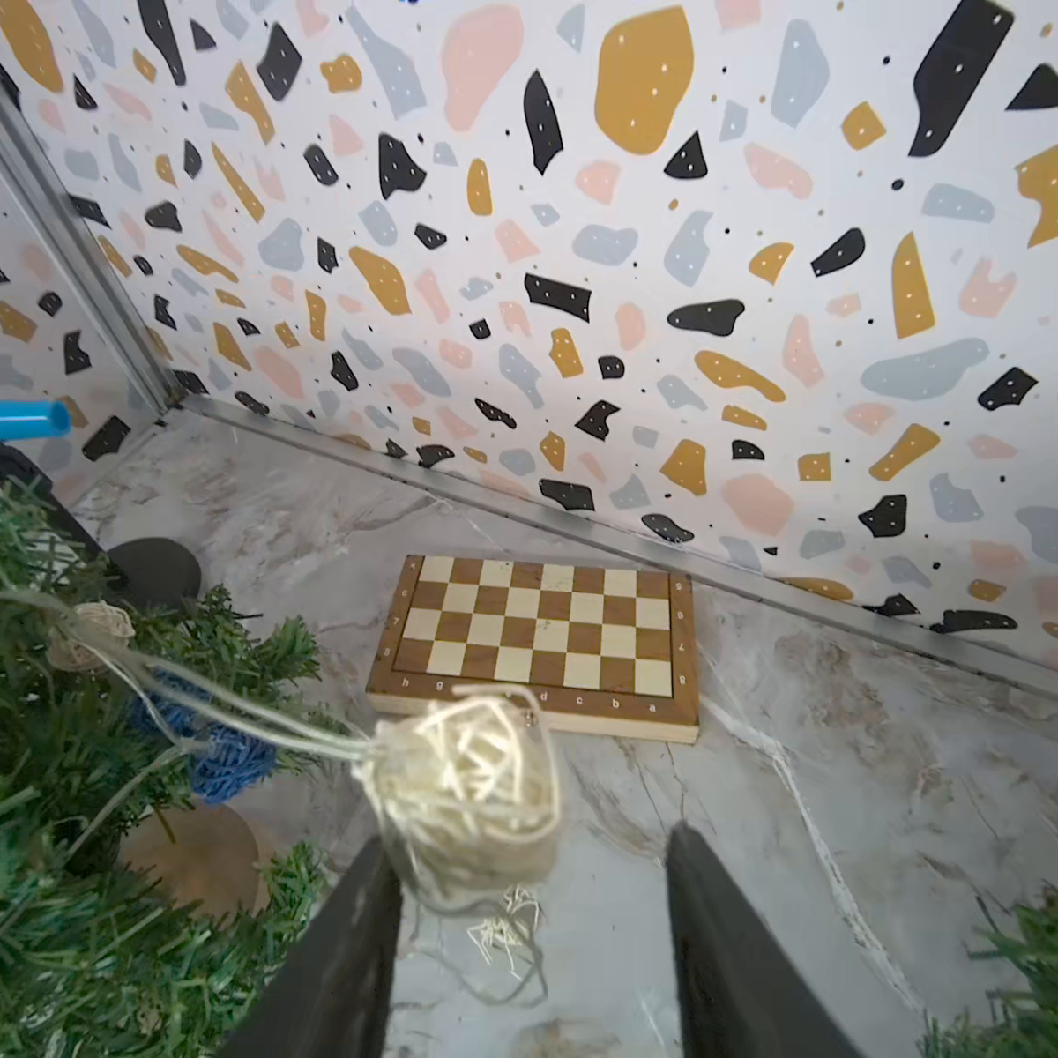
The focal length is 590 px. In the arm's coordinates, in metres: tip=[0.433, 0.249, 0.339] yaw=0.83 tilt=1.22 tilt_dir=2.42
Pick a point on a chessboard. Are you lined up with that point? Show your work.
Chessboard: pixel (585, 633)
Where the gripper would land if lowered vertically: (540, 871)
Error right in the image ≈ 0.020 m
Error up in the image ≈ 0.227 m
Image right, in the arm's axes = (cos(yaw), sin(yaw)) = (cos(0.83), sin(0.83)) = (0.675, 0.738)
Image up, in the arm's axes = (-sin(yaw), cos(yaw)) = (-0.738, 0.675)
Move = error right × image right + error up × image up = 0.020 × (0.675, 0.738) + 0.227 × (-0.738, 0.675) = (-0.154, 0.168) m
Goal = tip + move = (0.433, 0.249) + (-0.154, 0.168) = (0.279, 0.417) m
Distance to move = √((-0.154)² + 0.168²) = 0.228 m
Lined up (within 0.02 m)? 0.228 ≥ 0.02, so no
